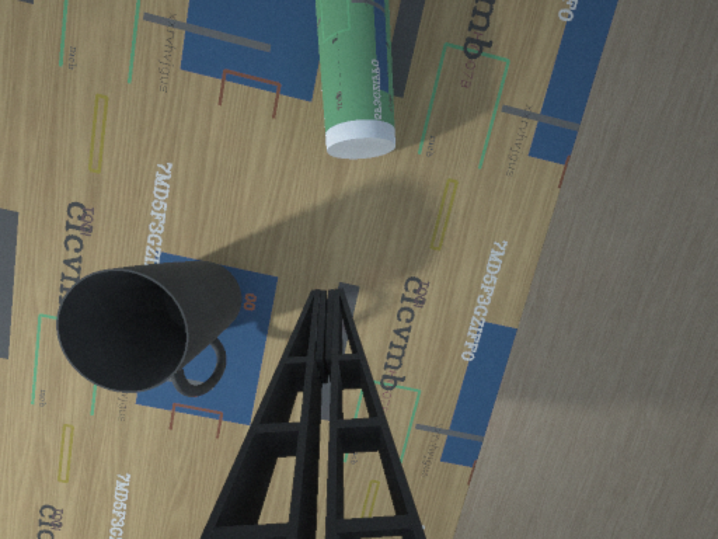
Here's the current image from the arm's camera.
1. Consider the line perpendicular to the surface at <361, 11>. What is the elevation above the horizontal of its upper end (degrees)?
81 degrees
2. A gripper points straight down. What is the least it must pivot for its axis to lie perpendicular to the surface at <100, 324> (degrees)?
88 degrees
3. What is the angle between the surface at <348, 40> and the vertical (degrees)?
79 degrees
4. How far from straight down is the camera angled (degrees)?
8 degrees
